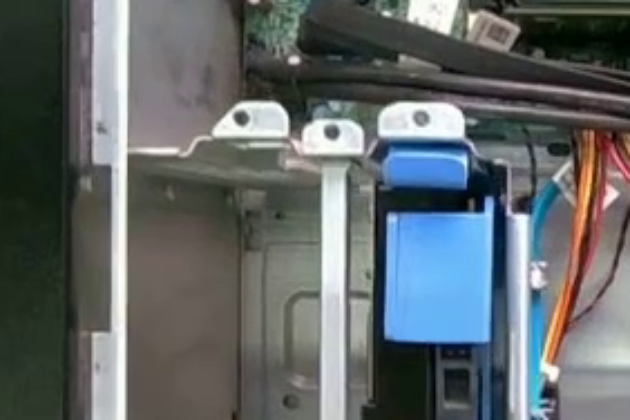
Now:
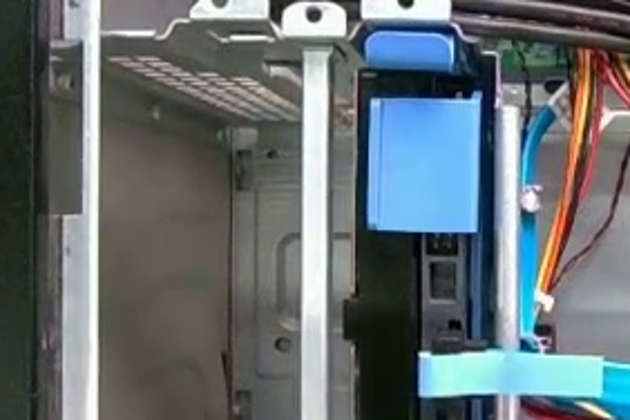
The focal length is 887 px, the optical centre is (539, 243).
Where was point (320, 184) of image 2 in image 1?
[338, 294]
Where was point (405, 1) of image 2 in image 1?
[421, 118]
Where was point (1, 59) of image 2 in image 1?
[33, 187]
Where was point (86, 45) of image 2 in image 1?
[114, 169]
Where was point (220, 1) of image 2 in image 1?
[241, 119]
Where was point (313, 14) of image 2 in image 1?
[332, 132]
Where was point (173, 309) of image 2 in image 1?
[186, 381]
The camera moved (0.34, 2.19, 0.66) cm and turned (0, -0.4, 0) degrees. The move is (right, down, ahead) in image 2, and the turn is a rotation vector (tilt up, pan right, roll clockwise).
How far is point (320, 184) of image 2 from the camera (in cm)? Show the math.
Same point in image 1: (338, 294)
Lens distortion: small
Corrected for the turn = (338, 294) rotated by (0, 0.4, 0) degrees = (345, 294)
Parallax in y = 294 - 184 = 110 px
Pixels from centre = 294 - 243 = 51 px
Depth = (focal length * move down - pixels from centre * move ahead) / parallax = (887 * 2.19 - 51 * 0.66) / 110 = (1942.53 - 33.66) / 110 = 1908.87 / 110 = 17.4 cm
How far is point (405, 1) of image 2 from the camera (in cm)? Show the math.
Same point in image 1: (421, 118)
Lens distortion: small
Corrected for the turn = (421, 118) rotated by (0, 0.4, 0) degrees = (427, 118)
Parallax in y = 118 - 1 = 117 px
Pixels from centre = 118 - 243 = -125 px
Depth = (focal length * move down - pixels from centre * move ahead) / parallax = (887 * 2.19 - (-125) * 0.66) / 117 = (1942.53 - (-82.5)) / 117 = 2025.03 / 117 = 17.3 cm
